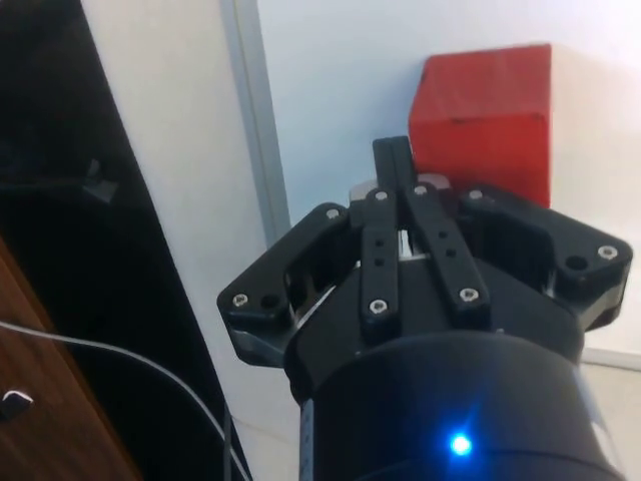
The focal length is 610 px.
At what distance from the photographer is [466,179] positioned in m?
0.224

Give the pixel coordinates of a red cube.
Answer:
(486, 111)

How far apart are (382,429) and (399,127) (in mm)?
202

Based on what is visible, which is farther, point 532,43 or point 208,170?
point 208,170

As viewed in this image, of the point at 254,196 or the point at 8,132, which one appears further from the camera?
the point at 8,132

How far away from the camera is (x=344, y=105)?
11.48 inches

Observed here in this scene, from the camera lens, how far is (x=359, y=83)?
0.923ft

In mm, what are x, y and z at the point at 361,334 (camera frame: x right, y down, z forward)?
(9, 20, 146)

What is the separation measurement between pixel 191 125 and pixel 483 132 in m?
0.177

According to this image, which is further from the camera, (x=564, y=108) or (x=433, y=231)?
(x=564, y=108)

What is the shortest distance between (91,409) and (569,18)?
0.657m

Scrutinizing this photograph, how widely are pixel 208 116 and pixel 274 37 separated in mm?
67

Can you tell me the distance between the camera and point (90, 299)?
1.412m

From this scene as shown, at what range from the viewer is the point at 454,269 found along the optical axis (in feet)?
0.505

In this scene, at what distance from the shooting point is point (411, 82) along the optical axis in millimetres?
275

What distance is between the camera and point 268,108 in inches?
12.04

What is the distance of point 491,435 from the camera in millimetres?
108

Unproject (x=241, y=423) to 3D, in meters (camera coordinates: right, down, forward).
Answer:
(-0.075, 0.160, 0.567)
